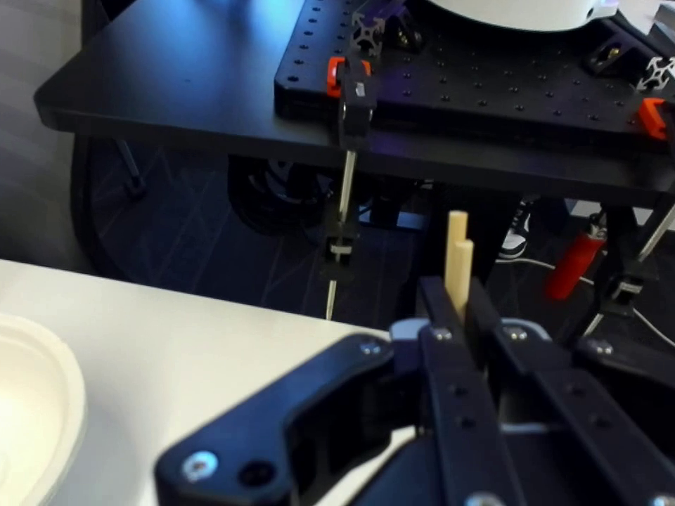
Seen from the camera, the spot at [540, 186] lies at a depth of 12.5 inches.
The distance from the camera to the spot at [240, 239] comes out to 60.6 inches.
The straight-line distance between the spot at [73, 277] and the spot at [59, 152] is 9.4 inches.
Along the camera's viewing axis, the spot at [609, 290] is 13.4 inches out.
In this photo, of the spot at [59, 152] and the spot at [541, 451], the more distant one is the spot at [59, 152].
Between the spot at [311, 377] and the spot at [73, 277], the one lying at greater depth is the spot at [73, 277].
